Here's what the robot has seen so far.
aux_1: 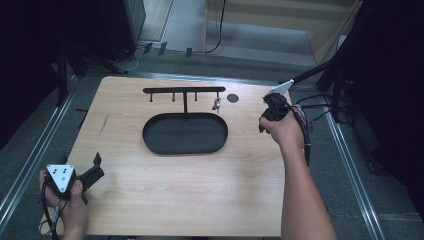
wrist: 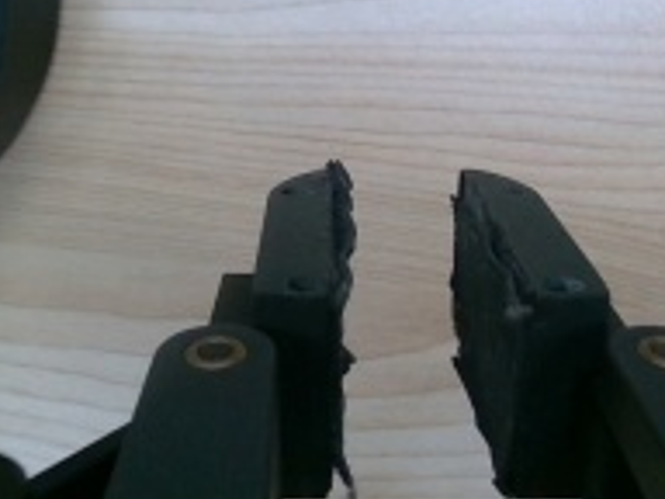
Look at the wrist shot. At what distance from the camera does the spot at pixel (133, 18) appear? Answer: 212 mm
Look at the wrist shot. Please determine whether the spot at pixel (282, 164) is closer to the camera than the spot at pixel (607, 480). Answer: no
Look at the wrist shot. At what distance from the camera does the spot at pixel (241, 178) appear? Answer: 218 mm
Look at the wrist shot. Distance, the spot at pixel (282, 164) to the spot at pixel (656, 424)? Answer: 163 mm
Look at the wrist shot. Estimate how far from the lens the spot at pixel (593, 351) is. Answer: 78 mm
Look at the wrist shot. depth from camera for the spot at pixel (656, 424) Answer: 64 mm
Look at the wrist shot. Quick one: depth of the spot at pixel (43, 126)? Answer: 220 mm
